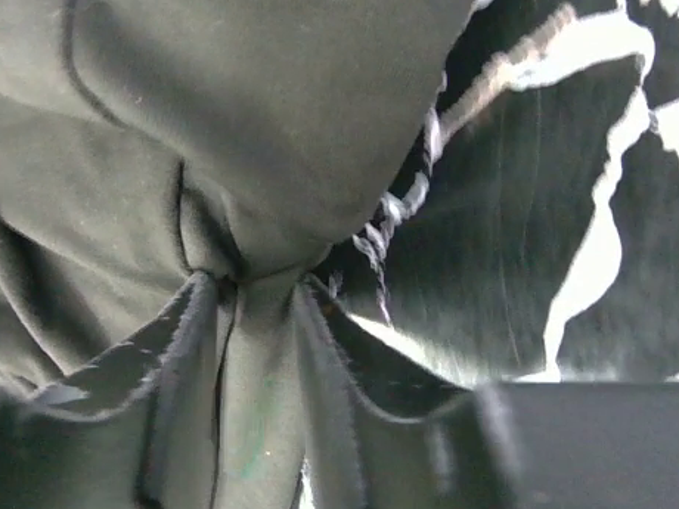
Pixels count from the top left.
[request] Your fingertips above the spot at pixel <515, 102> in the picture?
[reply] no
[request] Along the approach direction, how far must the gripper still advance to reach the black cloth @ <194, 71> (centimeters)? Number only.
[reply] 3.3
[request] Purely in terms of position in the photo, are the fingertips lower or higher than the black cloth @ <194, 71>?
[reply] lower
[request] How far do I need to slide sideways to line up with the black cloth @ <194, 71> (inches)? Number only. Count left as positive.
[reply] +0.5
